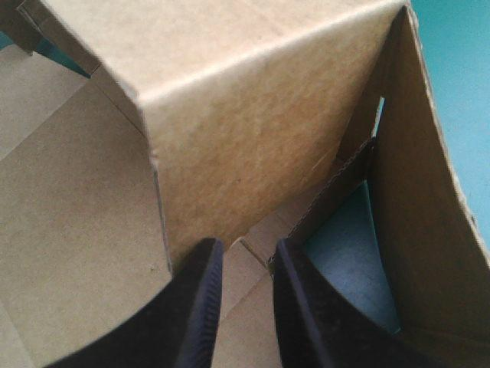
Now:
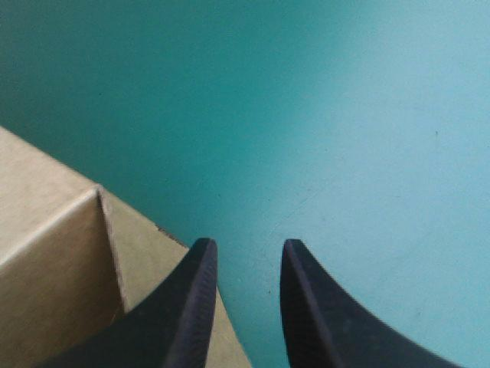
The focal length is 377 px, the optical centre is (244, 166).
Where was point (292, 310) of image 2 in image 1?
on the gripper
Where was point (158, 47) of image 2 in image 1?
out of view
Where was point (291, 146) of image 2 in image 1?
[478, 78]
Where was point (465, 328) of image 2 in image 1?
out of view
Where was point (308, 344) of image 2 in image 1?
on the gripper
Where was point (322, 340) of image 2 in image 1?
on the gripper
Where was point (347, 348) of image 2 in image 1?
on the gripper
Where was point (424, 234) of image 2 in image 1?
out of view
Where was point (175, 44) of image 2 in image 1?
out of view
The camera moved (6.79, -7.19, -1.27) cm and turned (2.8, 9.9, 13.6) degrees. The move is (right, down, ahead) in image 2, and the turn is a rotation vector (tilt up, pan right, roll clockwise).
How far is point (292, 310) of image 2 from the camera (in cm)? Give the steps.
In image 1: it moves with the camera, so can't triangulate
Estimated depth ≈ 9.9 cm
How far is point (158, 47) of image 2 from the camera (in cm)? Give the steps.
In image 1: out of view, so can't triangulate
Estimated depth ≈ 41.1 cm
